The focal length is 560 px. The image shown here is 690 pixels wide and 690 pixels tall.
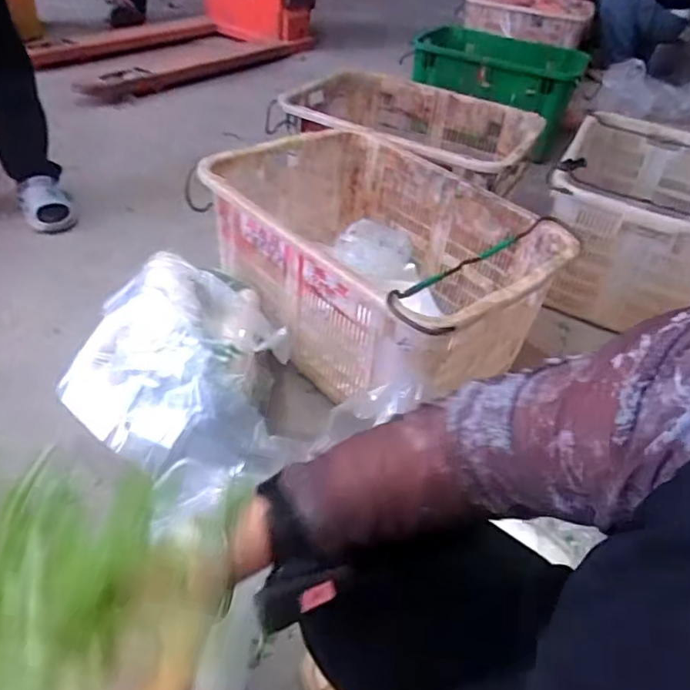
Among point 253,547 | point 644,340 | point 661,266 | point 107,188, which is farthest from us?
point 107,188

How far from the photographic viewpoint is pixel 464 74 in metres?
1.97

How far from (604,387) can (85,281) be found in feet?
4.31

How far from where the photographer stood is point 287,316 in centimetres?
109.8

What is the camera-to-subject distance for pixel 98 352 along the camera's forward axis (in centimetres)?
94.9

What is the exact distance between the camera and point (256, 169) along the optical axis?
1.21m

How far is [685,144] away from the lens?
1.48m

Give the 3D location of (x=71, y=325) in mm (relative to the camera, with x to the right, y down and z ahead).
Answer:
(-592, -44, 1237)

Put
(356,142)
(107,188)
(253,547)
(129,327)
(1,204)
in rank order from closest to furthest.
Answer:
(253,547)
(129,327)
(356,142)
(1,204)
(107,188)

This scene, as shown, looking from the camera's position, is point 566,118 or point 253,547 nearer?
point 253,547

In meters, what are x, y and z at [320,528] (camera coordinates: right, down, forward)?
(-0.017, 0.132, 0.412)

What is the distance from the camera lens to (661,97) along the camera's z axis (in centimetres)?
234.6

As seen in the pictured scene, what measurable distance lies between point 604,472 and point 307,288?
75.8 cm

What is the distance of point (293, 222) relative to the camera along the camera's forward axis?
1.43m

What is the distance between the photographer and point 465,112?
5.238 feet

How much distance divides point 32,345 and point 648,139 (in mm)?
1652

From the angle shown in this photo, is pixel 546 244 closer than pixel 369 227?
Yes

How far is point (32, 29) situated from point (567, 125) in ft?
6.83

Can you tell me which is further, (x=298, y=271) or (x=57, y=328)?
(x=57, y=328)

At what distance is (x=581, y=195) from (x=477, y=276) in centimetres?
28.1

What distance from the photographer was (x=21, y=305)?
4.225ft

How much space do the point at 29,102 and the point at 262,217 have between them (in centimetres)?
82.3

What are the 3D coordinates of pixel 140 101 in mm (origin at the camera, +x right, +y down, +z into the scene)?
(-748, -895, 2038)
